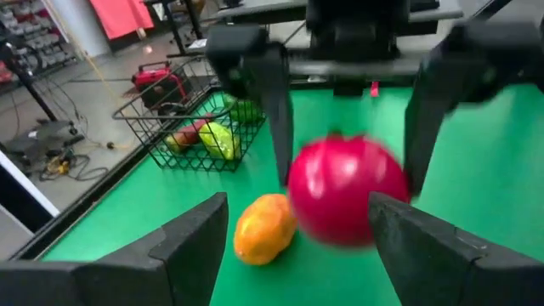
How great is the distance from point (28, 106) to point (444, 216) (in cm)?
478.2

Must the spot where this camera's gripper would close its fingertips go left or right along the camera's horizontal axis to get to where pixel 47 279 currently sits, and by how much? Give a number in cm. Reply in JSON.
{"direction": "left", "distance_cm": 3.9}

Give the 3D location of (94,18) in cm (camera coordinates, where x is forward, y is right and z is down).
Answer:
(515.2, -340.0, -260.0)

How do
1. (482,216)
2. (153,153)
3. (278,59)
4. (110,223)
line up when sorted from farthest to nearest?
1. (153,153)
2. (110,223)
3. (482,216)
4. (278,59)

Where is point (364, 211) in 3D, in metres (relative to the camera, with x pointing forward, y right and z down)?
(0.133, 0.043, 0.027)

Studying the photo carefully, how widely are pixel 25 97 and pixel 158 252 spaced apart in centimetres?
513.7

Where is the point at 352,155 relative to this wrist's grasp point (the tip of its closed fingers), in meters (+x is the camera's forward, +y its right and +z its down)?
(0.032, 0.030, -0.019)

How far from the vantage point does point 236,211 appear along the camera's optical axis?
1.313 feet

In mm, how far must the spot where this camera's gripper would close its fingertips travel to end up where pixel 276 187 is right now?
315

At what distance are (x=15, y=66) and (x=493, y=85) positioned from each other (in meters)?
3.562

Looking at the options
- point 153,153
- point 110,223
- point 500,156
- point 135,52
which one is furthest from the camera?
point 135,52

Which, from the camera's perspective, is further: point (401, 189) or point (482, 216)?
point (482, 216)

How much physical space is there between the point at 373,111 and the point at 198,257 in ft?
1.735

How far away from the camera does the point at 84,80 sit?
4598 millimetres

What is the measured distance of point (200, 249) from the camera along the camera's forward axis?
7.6 cm

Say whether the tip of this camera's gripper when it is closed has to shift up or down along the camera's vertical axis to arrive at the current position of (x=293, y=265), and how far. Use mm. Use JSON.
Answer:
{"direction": "down", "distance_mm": 107}

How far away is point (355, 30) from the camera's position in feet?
0.539

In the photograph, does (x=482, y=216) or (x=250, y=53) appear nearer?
(x=250, y=53)

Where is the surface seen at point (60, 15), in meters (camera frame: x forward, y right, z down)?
(4.840, -3.797, -2.487)

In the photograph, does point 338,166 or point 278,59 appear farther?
point 278,59

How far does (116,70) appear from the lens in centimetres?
463.5

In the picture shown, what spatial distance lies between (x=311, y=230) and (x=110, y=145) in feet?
9.843

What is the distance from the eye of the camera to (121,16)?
483.2 cm

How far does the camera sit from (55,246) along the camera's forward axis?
412 millimetres

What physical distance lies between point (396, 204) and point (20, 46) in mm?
3633

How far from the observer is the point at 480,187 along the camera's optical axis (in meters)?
0.350

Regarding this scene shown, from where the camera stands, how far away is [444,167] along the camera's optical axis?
0.389 metres
